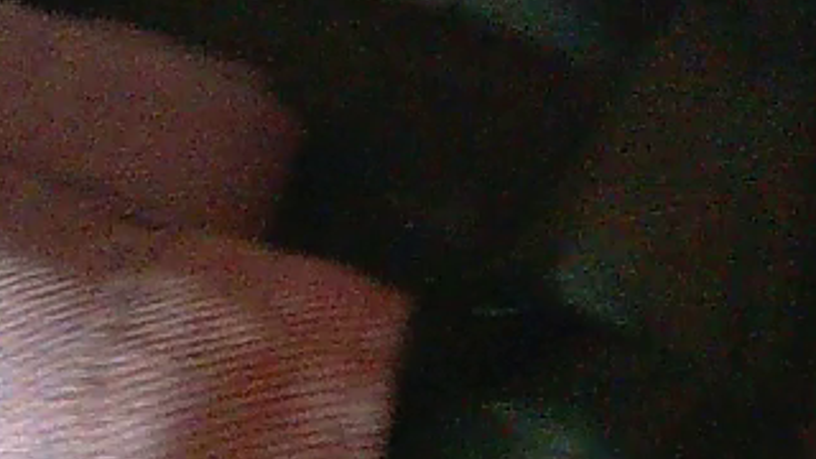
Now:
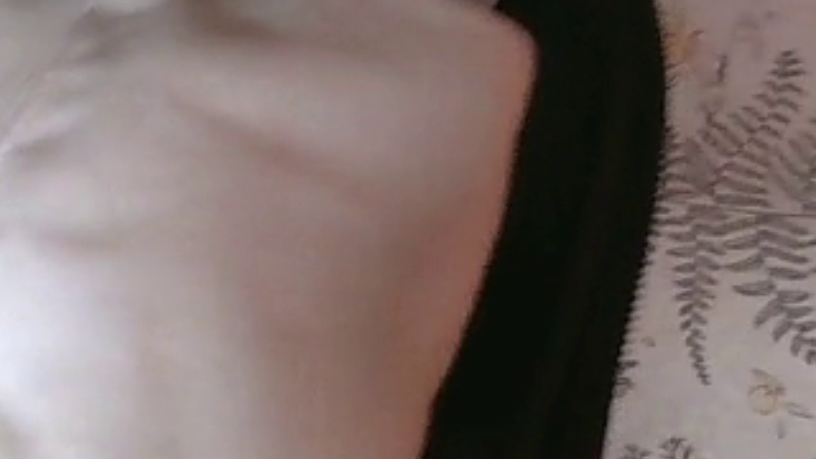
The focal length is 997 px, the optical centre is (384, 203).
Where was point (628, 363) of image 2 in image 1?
out of view
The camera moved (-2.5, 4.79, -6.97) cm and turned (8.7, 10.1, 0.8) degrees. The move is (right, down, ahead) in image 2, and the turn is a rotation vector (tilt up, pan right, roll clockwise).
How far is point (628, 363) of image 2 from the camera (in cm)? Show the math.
In image 1: out of view, so can't triangulate
Depth ≈ 25.9 cm
